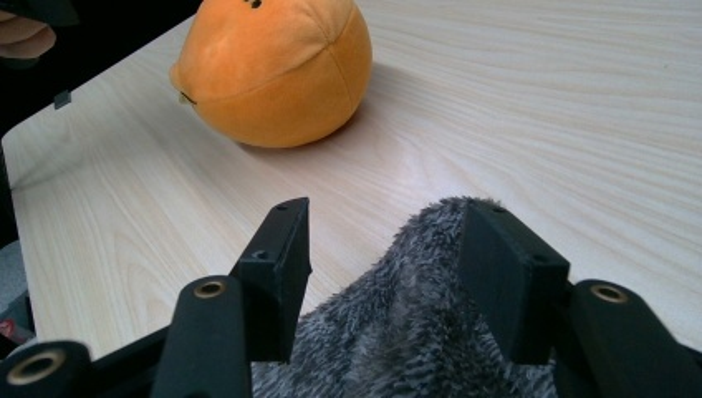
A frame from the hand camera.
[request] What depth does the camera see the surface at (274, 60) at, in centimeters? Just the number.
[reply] 20.2
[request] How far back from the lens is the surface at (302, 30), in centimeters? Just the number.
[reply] 19.7
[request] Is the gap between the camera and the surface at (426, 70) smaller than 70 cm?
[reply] Yes
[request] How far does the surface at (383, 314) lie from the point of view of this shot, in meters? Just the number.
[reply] 0.141
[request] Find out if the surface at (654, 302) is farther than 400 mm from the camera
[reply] No
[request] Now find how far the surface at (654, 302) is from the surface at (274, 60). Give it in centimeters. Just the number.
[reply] 21.3
